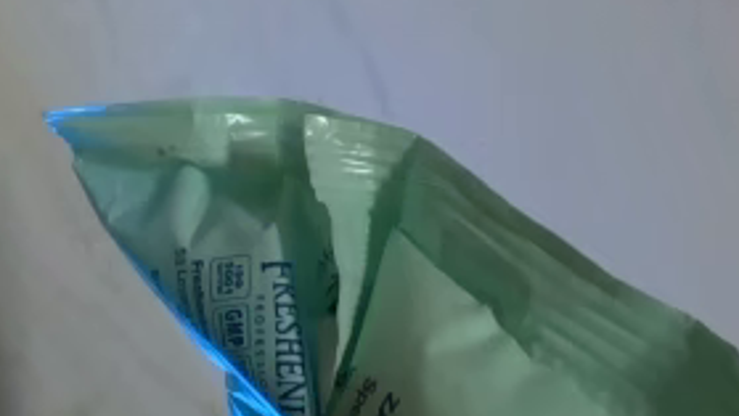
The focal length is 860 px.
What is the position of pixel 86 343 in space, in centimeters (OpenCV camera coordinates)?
(-6.7, 3.2, 20.7)

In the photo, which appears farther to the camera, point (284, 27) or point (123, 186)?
point (284, 27)

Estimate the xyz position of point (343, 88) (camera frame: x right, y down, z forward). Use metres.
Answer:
(-0.006, -0.027, 0.196)

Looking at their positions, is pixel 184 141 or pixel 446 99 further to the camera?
pixel 446 99

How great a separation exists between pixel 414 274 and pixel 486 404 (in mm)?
14

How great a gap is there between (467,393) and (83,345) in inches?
5.94

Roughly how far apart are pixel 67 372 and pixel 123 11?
8.9cm

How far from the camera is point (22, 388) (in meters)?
0.209

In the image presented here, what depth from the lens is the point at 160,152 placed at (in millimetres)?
94

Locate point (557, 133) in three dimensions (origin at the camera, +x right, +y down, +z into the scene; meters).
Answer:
(0.048, -0.019, 0.219)

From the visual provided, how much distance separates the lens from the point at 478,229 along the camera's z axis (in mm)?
83

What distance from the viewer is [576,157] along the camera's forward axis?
22.3 centimetres

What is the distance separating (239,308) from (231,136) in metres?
0.018

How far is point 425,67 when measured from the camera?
20.0 centimetres

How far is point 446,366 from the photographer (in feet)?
0.258

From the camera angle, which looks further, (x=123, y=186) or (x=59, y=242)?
(x=59, y=242)

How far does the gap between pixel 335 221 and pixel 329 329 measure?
1.1cm

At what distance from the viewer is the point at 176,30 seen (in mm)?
181

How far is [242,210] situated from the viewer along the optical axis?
90 millimetres

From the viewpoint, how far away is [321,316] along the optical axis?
0.087 metres
